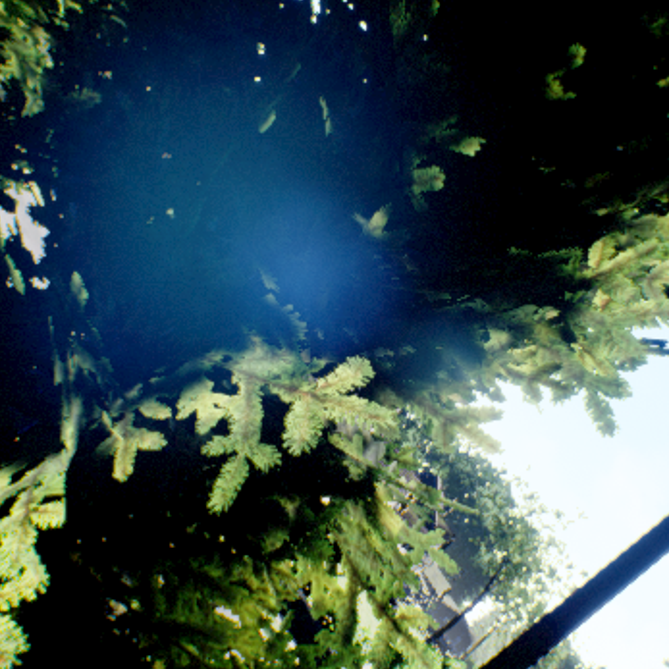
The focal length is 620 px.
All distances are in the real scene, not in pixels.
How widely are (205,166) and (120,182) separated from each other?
852 millimetres

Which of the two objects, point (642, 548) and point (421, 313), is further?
point (642, 548)

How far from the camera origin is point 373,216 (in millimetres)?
2866

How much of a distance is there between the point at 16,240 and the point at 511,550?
7890 centimetres

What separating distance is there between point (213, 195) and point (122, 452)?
4.86 feet

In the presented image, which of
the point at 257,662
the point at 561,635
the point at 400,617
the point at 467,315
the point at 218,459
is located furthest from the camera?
the point at 561,635

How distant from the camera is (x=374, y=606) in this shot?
3512mm

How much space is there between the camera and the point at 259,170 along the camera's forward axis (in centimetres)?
325

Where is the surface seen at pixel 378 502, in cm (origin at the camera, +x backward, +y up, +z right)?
(-338, -92, 26)

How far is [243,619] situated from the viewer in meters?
2.53

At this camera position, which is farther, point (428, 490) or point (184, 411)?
point (428, 490)

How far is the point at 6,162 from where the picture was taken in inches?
107

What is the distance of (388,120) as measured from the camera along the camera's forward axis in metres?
2.73

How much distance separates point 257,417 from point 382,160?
127 centimetres

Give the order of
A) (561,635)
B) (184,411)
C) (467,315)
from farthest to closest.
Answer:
(561,635)
(467,315)
(184,411)

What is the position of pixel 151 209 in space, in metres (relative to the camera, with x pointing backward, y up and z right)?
(-3.90, 0.77, -1.10)

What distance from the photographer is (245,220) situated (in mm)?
2443

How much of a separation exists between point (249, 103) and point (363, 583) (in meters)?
2.61

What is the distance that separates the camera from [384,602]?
3530 millimetres

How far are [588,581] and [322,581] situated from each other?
7.69 ft

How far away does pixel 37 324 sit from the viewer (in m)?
2.69

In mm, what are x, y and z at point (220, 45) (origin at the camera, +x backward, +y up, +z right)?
(-3125, 1436, -548)

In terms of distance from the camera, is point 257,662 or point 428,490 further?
point 428,490
